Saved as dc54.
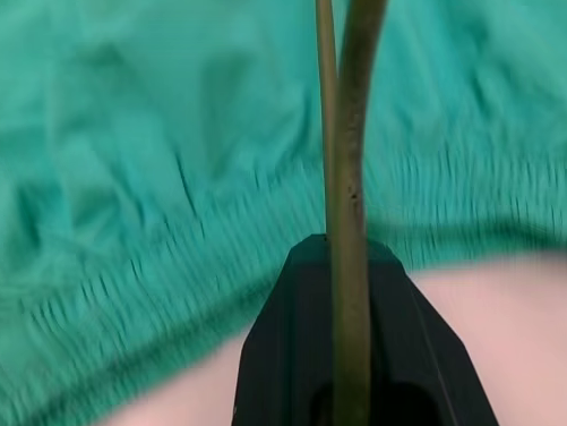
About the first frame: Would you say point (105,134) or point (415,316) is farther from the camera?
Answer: point (105,134)
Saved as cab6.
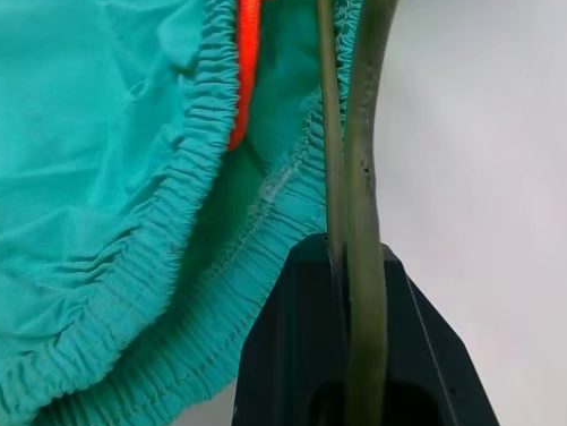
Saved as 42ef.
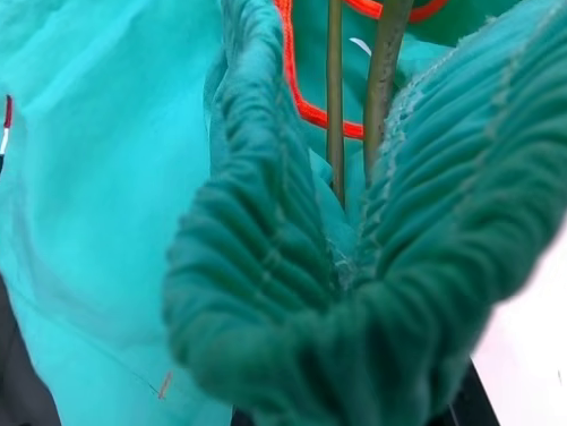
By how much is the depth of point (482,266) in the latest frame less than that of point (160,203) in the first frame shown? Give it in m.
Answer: 0.065
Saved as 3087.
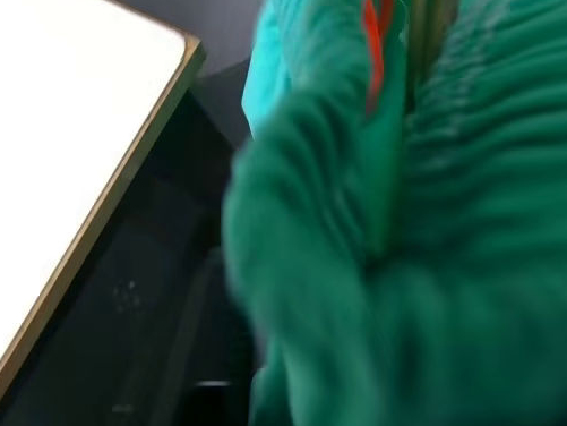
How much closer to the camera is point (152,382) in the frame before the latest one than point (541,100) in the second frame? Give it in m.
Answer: 0.067
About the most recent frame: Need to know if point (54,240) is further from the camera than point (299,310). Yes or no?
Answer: Yes
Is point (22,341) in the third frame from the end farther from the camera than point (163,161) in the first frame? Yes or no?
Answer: No
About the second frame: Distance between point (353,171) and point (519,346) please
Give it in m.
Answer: 0.169
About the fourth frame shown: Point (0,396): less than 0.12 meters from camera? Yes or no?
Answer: No
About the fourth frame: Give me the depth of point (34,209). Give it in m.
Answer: 0.274
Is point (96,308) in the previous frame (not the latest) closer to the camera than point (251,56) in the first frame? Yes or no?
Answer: No
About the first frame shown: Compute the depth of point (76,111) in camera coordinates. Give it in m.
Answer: 0.139
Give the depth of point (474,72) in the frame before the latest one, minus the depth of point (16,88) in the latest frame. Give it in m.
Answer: -0.223
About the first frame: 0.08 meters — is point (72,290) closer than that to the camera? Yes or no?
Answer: No
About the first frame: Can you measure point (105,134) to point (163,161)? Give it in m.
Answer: 0.022
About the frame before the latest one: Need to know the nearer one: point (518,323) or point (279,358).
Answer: point (279,358)
